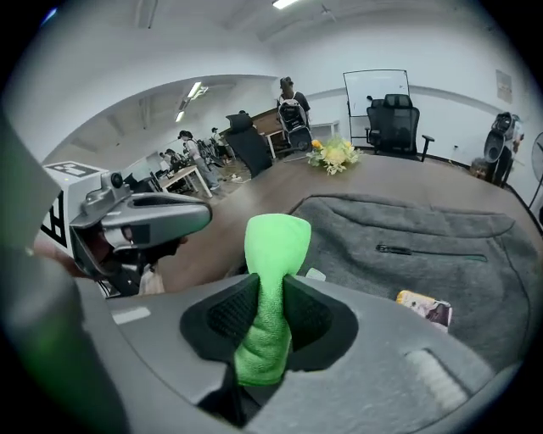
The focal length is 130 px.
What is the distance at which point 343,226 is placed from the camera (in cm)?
16.3

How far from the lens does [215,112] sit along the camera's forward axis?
430.2 centimetres

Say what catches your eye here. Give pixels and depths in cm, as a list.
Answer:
- bright green cloth (272, 280): 9.6 cm

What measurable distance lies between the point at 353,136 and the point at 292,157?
2.638 metres

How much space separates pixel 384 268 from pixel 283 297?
0.388 ft

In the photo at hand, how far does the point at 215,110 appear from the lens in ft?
13.929

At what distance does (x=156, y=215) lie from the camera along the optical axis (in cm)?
8.6

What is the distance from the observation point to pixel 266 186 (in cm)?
45.6

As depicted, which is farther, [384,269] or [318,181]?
[318,181]

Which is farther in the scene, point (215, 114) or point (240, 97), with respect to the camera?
point (215, 114)

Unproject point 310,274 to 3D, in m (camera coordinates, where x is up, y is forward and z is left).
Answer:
(-0.075, 0.144, -0.046)

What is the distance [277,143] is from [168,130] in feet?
15.292

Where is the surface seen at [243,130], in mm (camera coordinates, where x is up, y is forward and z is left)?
(792, 1112, 276)

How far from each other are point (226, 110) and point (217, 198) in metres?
3.943

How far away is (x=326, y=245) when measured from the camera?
166mm

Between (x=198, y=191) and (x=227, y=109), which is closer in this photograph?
(x=198, y=191)

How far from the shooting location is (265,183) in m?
0.480

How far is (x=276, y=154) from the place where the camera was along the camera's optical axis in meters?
3.693
